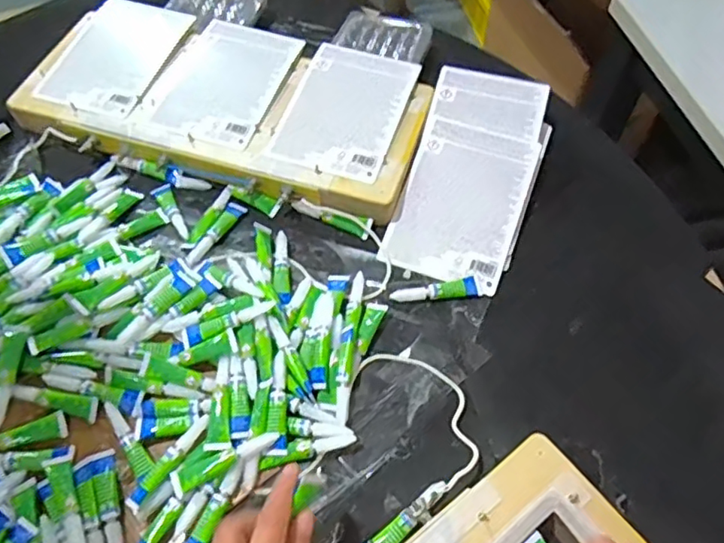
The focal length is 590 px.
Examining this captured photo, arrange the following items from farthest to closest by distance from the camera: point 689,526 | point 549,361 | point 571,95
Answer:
point 571,95, point 549,361, point 689,526

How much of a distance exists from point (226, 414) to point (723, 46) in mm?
734

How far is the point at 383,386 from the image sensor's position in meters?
0.50

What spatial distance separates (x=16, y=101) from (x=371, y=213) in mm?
397

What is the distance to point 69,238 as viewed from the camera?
551mm

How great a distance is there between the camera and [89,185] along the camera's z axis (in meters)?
0.59

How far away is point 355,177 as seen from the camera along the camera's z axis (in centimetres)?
56.7

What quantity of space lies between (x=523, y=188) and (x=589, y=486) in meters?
0.28

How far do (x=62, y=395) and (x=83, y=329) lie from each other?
2.22 inches

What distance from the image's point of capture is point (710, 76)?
75.3 cm

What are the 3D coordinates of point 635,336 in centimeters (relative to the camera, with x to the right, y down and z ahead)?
(24.5, 5.8, 52.9)

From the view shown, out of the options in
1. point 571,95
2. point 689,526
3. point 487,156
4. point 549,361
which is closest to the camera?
point 689,526

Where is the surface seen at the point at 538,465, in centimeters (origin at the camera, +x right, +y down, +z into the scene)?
(12.8, 14.0, 42.9)

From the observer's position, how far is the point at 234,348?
49.1cm

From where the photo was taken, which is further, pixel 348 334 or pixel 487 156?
pixel 487 156

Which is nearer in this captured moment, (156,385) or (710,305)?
(156,385)

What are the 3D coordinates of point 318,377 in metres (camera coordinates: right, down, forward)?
(-0.036, 0.088, 0.489)

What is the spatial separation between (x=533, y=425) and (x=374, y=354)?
0.470 feet

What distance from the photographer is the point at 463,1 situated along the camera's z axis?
198.6 centimetres

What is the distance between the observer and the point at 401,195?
57.7cm

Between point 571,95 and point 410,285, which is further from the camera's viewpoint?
point 571,95

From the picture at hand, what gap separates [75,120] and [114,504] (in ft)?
1.27

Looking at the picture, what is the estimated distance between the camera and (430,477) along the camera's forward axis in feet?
1.50
